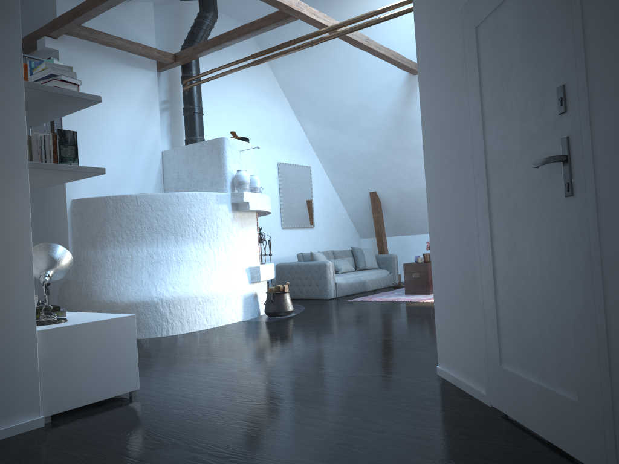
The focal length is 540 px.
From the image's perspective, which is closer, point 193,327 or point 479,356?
point 479,356

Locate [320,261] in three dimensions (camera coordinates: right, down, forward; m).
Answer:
(0.17, 0.47, 8.63)

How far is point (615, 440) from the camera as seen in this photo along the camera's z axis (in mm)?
1767

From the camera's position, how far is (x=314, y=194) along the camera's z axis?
10.5 m

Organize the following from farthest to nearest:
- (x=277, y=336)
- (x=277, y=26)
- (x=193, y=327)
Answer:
(x=277, y=26), (x=193, y=327), (x=277, y=336)

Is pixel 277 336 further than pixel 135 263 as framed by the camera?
No

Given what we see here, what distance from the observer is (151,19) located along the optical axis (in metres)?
7.42

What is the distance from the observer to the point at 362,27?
5706 millimetres

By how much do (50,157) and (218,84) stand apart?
5.75m

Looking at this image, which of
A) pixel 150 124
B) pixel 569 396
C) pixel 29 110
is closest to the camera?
pixel 569 396

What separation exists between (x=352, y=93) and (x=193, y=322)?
17.1ft

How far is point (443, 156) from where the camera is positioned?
3120 millimetres

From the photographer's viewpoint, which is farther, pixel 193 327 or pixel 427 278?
pixel 427 278

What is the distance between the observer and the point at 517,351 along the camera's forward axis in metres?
2.40

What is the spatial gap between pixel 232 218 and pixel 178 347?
6.92 feet

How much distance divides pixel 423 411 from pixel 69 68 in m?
2.82

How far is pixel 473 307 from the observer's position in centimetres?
284

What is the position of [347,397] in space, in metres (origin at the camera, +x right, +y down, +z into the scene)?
(0.22, 0.93, 3.02)

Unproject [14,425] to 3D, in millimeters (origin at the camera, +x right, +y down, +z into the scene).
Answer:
(-1509, 989, 2745)

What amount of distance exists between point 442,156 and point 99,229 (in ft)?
14.5

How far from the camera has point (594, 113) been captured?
70.0 inches

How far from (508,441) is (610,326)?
754mm

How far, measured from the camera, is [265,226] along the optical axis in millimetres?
9305
